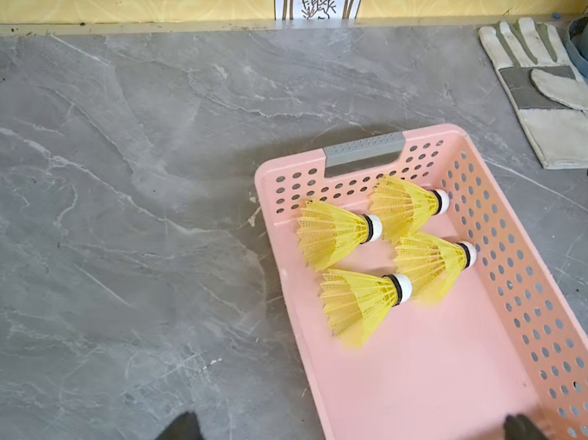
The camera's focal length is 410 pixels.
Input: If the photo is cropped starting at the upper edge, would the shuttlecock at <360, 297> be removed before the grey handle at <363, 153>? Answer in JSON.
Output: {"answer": "no"}
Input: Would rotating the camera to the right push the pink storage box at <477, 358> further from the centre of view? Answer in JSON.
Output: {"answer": "no"}
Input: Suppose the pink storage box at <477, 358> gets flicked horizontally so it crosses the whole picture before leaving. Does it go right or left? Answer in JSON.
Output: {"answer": "left"}
